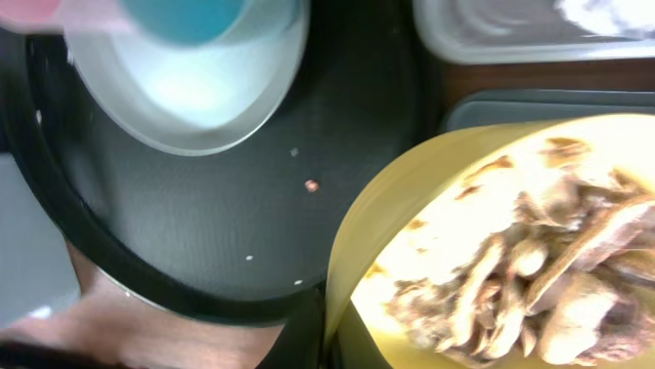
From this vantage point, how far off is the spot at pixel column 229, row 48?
234 mm.
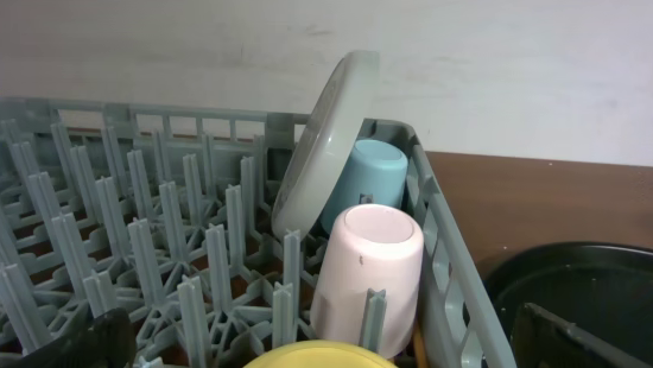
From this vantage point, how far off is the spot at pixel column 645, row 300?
347 mm.
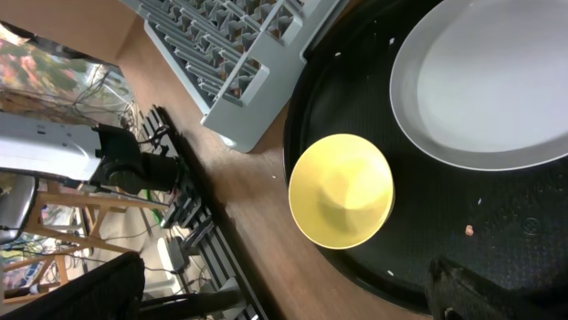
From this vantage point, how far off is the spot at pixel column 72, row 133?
391 mm.
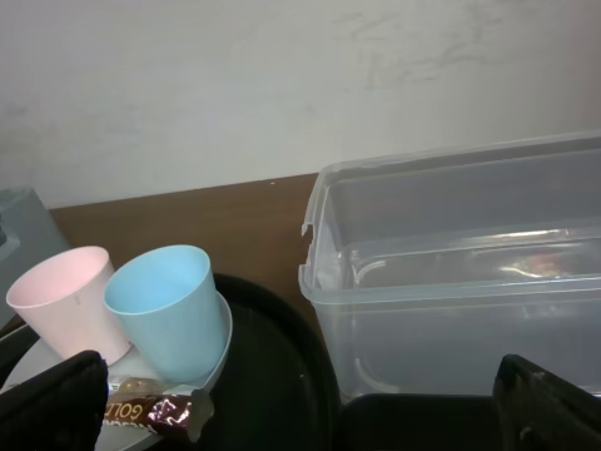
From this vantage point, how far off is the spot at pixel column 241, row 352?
325 mm.
